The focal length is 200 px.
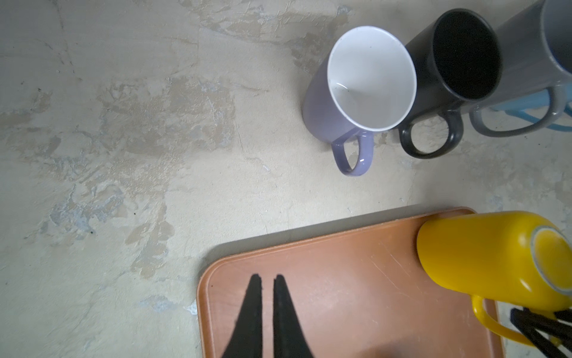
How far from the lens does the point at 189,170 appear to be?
0.226 metres

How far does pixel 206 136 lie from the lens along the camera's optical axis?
0.231 m

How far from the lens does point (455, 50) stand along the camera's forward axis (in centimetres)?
21.3

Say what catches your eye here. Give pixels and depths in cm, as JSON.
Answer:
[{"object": "tray", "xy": [340, 279], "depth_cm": 24.5}, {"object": "yellow mug", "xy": [483, 254], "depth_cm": 18.7}]

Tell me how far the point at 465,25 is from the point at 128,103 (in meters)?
0.352

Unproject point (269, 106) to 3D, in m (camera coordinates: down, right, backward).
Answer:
(-0.076, -0.006, -0.246)

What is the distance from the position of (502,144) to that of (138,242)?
0.514 metres

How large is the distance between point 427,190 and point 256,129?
0.812 feet

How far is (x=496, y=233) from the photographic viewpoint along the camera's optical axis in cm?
18.3

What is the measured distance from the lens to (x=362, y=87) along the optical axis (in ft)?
0.790

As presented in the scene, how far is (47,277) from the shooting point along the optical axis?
198mm

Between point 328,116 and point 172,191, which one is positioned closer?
point 328,116

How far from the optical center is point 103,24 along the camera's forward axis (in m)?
0.220

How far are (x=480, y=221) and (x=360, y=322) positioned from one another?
168 mm

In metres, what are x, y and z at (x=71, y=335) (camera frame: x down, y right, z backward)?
(0.152, -0.202, -0.199)

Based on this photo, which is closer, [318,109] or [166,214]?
[318,109]

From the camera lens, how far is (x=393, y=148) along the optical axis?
27.2cm

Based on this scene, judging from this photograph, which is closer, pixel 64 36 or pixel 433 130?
pixel 64 36
